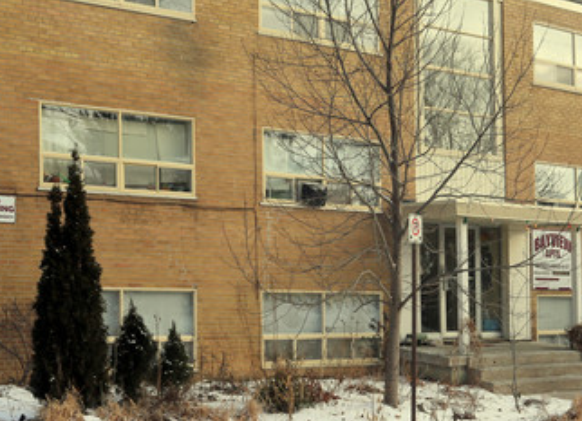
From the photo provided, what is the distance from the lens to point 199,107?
15.6 metres

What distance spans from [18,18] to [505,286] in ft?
34.9

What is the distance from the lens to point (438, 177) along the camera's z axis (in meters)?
18.1

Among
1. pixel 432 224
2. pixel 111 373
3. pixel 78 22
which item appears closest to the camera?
pixel 111 373

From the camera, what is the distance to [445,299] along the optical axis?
724 inches

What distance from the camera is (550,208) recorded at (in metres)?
18.1

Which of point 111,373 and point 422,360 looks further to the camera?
point 422,360

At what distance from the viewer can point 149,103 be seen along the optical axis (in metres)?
15.1

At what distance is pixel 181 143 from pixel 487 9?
756 cm

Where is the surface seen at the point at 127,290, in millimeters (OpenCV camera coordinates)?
(-2472, 1190, 14798)

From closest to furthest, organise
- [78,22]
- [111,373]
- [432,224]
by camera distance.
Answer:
[111,373], [78,22], [432,224]

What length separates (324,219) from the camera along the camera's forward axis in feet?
55.5

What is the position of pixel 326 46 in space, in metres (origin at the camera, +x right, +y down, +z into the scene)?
(0.59, -2.77, 16.00)

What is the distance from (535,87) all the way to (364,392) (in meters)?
8.63

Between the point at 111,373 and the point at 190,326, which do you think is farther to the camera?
the point at 190,326

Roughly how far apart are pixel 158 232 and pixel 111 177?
3.64 feet

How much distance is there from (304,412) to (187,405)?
6.36ft

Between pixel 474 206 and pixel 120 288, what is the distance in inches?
248

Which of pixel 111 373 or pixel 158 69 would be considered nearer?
pixel 111 373

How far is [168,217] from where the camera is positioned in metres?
15.2

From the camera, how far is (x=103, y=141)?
14.8m

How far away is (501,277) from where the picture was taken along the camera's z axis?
19.2 meters

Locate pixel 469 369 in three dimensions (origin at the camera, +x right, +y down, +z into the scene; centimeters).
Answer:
(293, 260, 1595)
